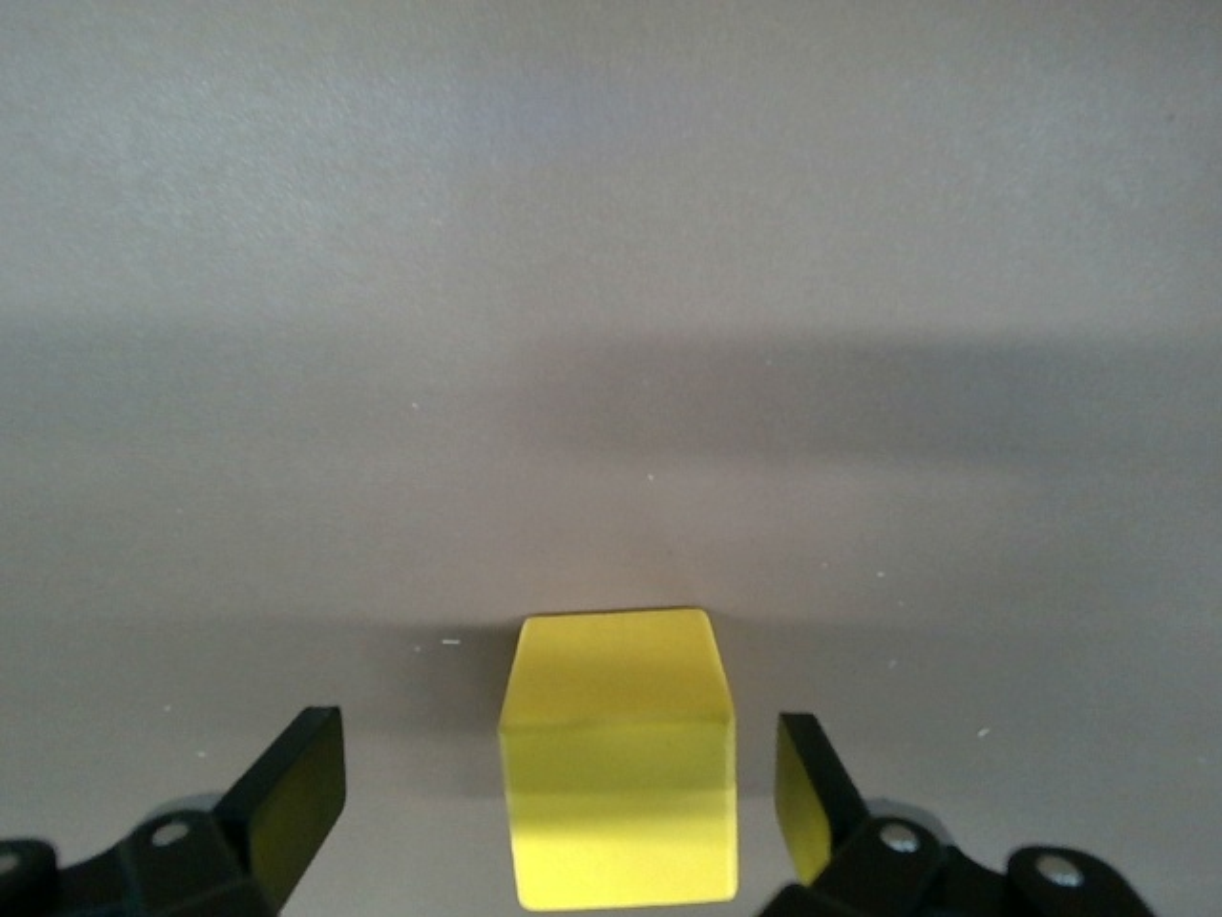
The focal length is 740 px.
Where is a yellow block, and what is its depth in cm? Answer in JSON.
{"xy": [617, 715], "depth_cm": 15.8}
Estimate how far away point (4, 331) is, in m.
0.182
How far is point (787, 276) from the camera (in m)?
0.179
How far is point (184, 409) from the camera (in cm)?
18.7
